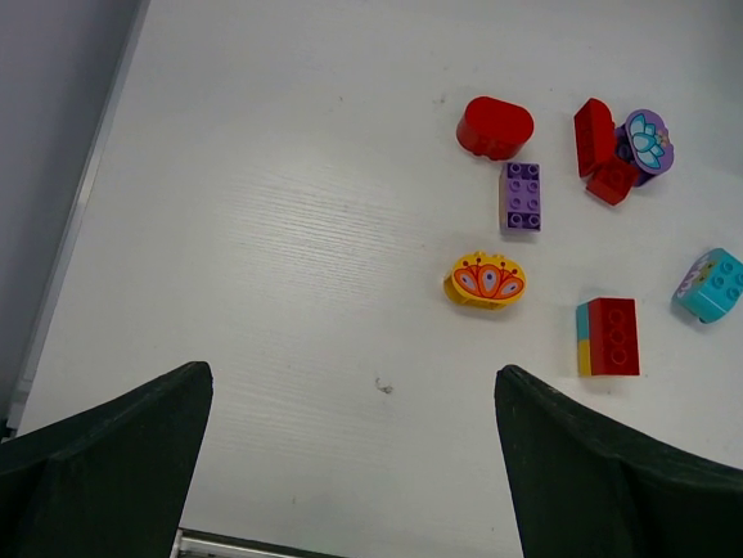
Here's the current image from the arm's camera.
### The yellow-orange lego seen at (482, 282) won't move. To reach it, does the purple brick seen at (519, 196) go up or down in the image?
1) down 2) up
1

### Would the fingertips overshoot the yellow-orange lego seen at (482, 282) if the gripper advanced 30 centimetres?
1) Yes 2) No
1

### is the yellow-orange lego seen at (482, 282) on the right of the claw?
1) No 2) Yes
2

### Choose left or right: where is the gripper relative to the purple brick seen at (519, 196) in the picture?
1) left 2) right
1

